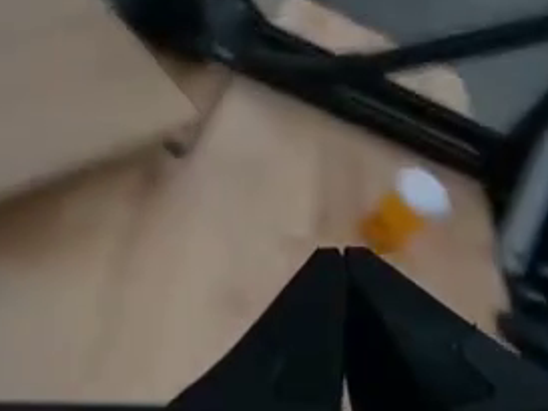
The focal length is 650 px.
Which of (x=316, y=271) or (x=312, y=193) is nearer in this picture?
(x=316, y=271)

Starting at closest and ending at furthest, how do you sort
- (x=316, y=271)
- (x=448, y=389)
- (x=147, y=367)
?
(x=448, y=389) < (x=316, y=271) < (x=147, y=367)

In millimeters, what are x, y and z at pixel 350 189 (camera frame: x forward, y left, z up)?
(574, -68, 15)

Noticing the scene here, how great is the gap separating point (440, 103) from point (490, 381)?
64.8cm

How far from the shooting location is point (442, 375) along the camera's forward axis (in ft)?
0.22

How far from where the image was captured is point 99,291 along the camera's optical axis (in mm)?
407

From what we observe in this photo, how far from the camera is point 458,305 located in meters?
0.55

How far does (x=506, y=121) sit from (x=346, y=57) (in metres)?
0.18

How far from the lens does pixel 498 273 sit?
59.6 centimetres

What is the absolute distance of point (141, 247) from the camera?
0.44 meters

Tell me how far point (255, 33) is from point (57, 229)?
281 mm

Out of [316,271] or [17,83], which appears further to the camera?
[17,83]

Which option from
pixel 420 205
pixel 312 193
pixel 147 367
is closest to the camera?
pixel 147 367

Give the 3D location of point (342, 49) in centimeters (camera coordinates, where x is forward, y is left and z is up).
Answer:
(69.7, -7.4, 17.0)

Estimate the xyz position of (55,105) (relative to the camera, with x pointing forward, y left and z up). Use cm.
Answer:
(42.0, 14.1, 6.5)

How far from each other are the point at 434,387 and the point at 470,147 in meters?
0.64

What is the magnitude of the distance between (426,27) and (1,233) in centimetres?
265.7

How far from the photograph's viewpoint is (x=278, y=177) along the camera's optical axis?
21.31 inches

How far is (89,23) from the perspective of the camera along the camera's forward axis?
0.48 m

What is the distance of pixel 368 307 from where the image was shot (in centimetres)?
8.8

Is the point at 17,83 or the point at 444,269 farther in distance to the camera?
the point at 444,269

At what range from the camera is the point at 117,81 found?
0.46 meters

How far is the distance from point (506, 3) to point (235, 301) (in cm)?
331.4
